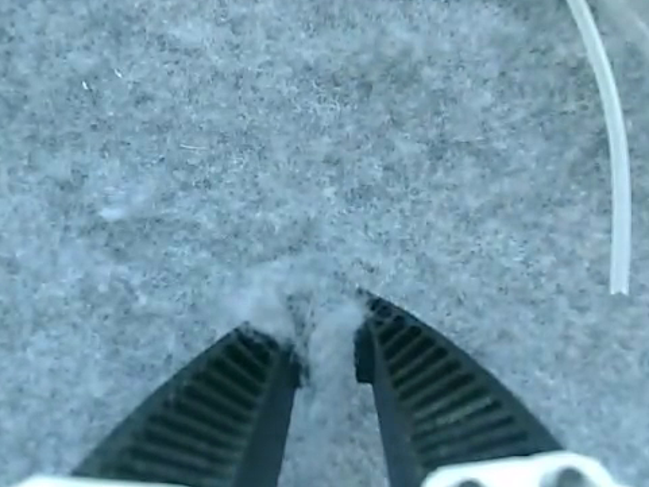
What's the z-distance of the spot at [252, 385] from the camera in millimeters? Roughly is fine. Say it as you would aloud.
one hundred eleven millimetres
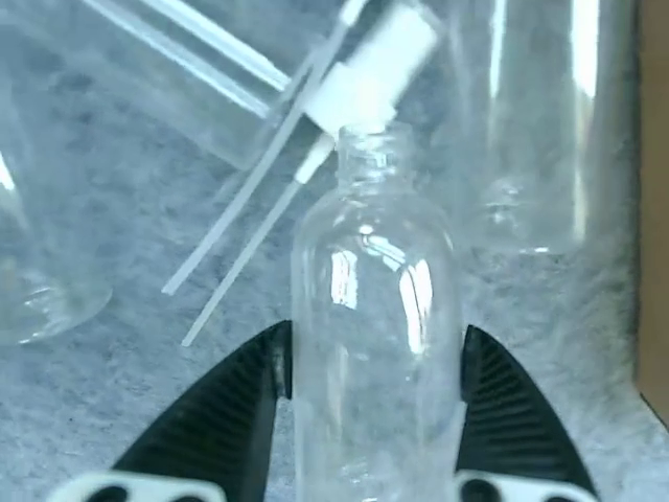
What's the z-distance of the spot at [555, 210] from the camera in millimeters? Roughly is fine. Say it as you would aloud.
one hundred fifty-nine millimetres
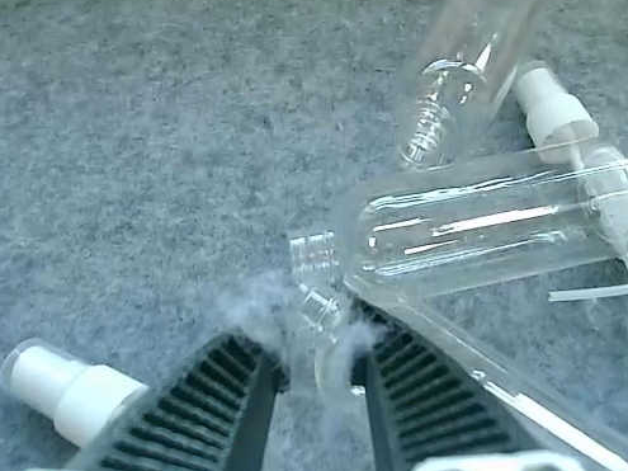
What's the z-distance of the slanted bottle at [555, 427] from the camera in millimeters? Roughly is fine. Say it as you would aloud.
one hundred thirty-nine millimetres
